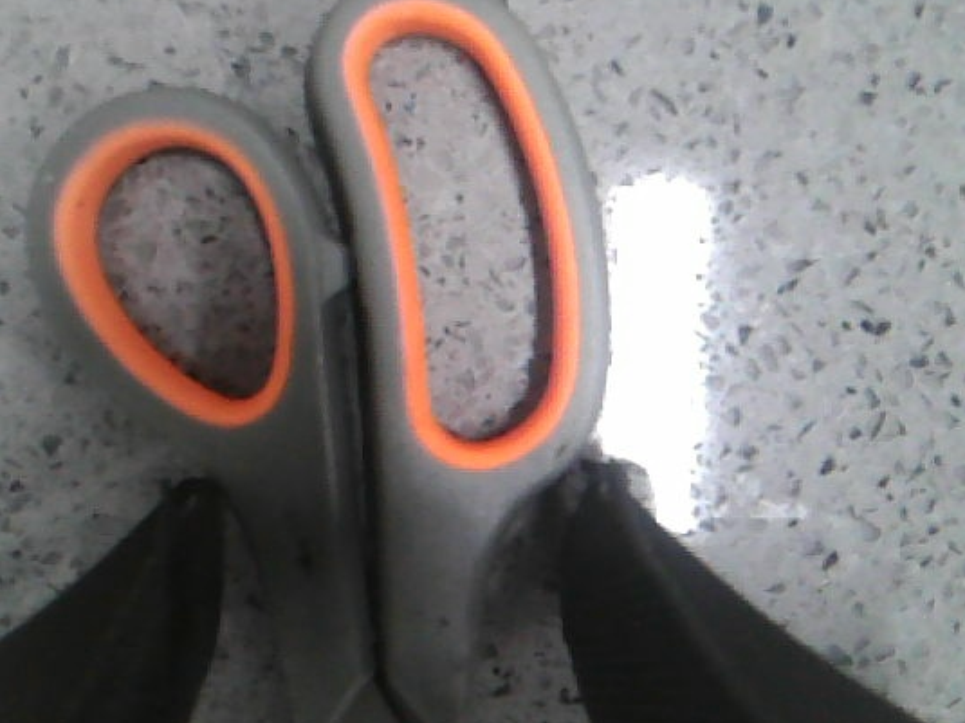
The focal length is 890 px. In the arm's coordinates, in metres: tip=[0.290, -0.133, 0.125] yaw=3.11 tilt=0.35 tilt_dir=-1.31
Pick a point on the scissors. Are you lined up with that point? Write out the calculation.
Scissors: at (376, 511)
Where the gripper would land: (401, 541)
Offset right in the picture ~ -0.003 m
Offset up in the picture ~ 0.004 m
Picture right, in the arm's axes = (cos(yaw), sin(yaw)) = (cos(3.11), sin(3.11)) = (-1.000, 0.032)
Picture up, in the arm's axes = (-sin(yaw), cos(yaw)) = (-0.032, -1.000)
Move = offset right * picture right + offset up * picture up = -0.003 * (-1.000, 0.032) + 0.004 * (-0.032, -1.000) = (0.003, -0.004) m
Target = tip + move = (0.290, -0.133) + (0.003, -0.004) = (0.293, -0.137) m
Distance to move = sqrt(0.003**2 + (-0.004)**2) = 0.005 m
Lined up (within 0.02 m)? 0.005 < 0.02, so yes
